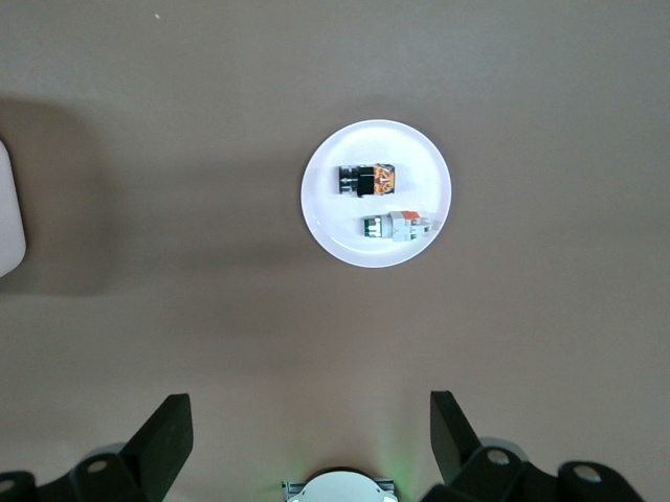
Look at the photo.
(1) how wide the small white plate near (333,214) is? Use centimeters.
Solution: About 18.4 cm.
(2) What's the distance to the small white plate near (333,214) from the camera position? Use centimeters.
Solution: About 52.2 cm.
